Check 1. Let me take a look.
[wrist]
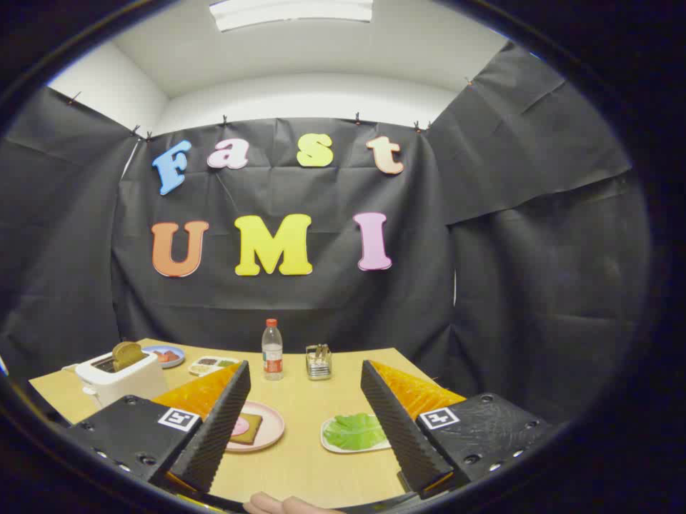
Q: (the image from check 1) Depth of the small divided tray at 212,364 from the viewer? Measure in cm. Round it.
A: approx. 63 centimetres
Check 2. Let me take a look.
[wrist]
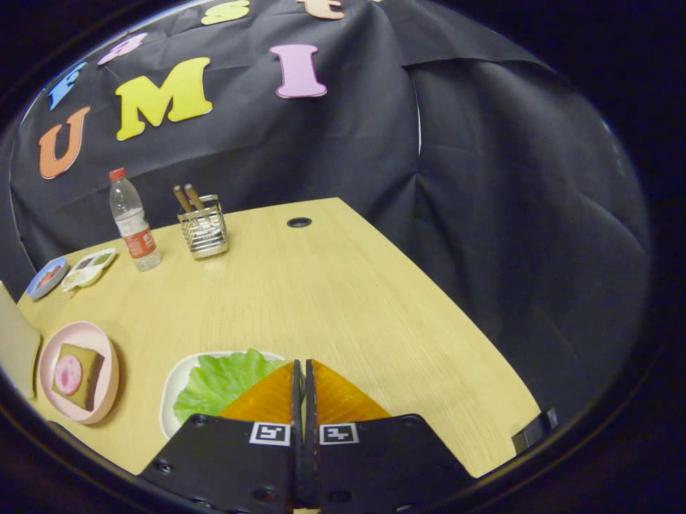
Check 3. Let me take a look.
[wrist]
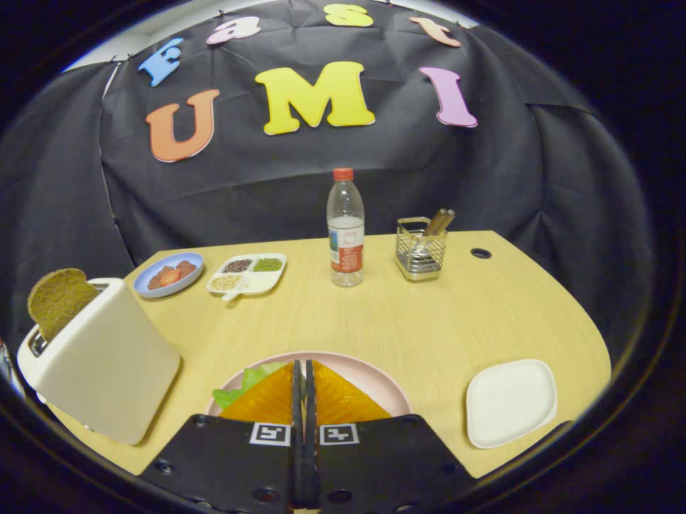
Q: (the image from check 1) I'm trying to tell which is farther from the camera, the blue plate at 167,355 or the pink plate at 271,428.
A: the blue plate
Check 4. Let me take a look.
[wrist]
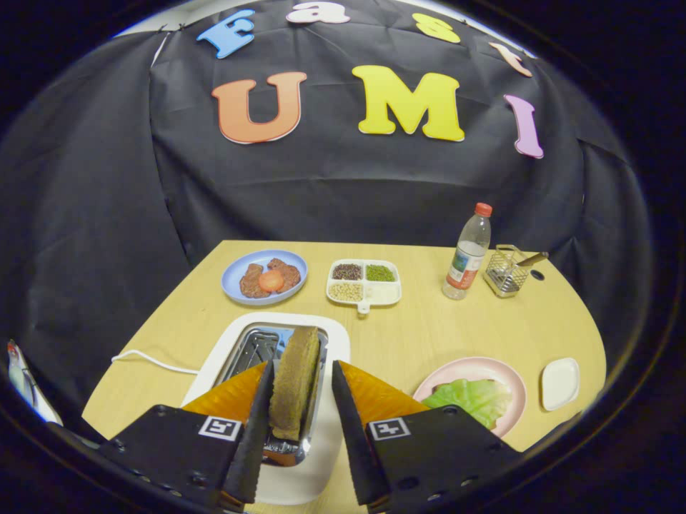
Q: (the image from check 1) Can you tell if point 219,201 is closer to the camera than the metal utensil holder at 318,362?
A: no
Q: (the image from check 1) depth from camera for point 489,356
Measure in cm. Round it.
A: approx. 75 centimetres
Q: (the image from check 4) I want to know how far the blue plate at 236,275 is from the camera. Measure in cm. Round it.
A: approx. 52 centimetres
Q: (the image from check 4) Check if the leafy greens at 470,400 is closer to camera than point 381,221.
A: yes
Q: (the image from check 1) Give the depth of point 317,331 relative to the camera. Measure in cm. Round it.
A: approx. 102 centimetres
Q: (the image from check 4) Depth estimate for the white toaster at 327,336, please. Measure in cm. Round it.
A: approx. 19 centimetres
